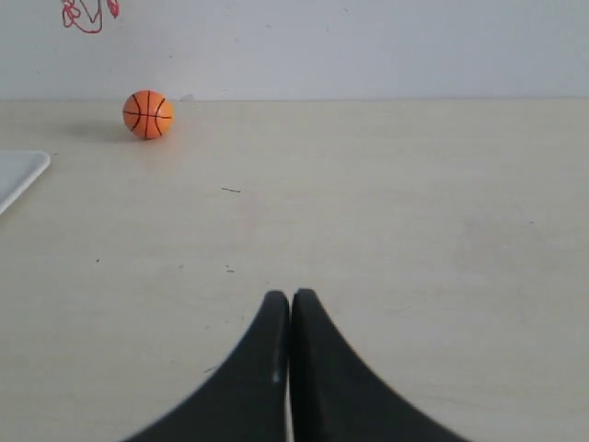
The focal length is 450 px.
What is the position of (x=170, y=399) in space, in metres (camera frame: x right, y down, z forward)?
(-0.075, 0.121, 0.281)

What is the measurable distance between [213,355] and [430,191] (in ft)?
0.881

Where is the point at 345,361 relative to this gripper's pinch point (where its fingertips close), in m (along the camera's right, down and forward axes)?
(0.010, -0.003, -0.038)

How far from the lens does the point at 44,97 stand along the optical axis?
0.714 m

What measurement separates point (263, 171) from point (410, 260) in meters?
0.199

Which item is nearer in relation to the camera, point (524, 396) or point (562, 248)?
point (524, 396)

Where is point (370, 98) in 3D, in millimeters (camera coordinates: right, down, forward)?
(113, -153, 665)

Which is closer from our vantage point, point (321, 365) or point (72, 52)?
point (321, 365)

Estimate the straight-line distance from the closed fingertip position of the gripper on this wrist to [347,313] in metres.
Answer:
0.221

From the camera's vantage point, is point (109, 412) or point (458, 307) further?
point (458, 307)

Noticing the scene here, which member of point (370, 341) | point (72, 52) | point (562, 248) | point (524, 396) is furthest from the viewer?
point (72, 52)

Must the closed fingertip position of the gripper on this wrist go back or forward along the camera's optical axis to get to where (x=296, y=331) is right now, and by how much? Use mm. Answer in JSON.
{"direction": "back", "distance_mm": 25}

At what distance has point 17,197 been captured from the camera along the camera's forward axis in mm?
469

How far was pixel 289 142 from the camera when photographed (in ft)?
1.851

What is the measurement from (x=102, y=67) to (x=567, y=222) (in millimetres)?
629

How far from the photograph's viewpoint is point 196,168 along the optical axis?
1.682 ft

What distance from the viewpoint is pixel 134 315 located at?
33.9cm

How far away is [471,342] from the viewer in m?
0.308

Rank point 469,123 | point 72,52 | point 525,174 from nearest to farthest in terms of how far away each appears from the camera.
point 525,174 < point 469,123 < point 72,52

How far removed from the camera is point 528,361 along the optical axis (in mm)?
294

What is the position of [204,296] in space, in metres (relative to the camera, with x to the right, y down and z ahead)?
(-0.068, 0.073, 0.351)

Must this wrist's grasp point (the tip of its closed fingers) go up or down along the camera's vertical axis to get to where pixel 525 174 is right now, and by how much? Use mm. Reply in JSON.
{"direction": "up", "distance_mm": 61}

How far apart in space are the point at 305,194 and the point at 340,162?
7.7cm

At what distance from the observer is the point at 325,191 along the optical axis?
0.464 m

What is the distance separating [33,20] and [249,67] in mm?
310

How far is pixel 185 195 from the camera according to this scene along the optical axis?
46.7cm

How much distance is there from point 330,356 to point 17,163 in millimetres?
552
